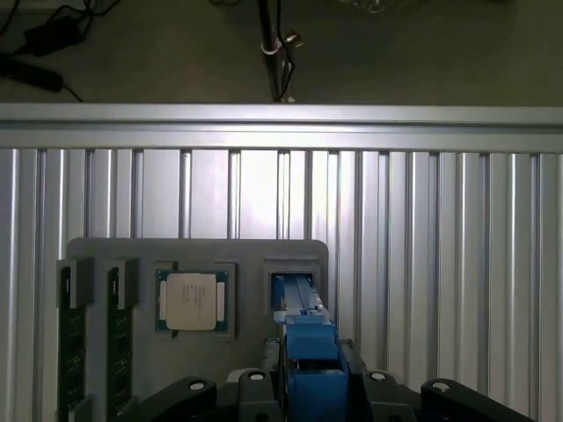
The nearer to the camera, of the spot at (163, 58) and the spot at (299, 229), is the spot at (299, 229).
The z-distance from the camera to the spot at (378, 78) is 1.081 metres.
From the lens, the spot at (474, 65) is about 1.084 metres away.
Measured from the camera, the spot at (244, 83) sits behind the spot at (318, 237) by 0.833 metres.
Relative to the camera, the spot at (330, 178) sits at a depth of 0.276 metres.
